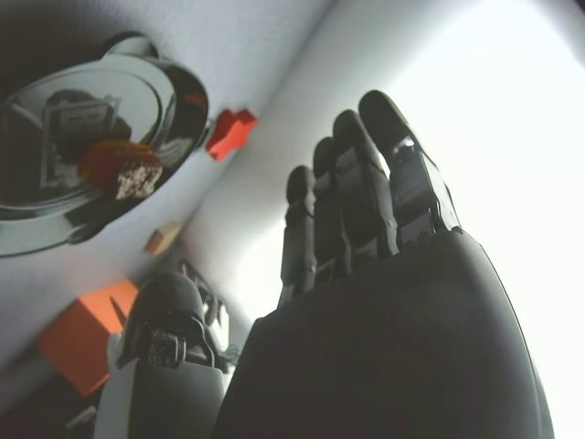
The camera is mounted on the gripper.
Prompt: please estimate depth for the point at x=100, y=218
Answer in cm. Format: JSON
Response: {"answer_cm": 22.8}

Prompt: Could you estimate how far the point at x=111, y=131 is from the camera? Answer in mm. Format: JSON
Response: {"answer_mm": 190}

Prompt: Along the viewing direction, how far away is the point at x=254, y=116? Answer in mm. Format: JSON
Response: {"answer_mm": 311}

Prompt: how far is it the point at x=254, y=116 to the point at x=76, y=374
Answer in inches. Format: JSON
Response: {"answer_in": 16.6}

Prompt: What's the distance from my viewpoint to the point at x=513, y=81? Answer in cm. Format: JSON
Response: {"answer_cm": 28.5}

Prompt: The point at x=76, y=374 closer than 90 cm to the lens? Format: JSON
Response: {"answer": true}

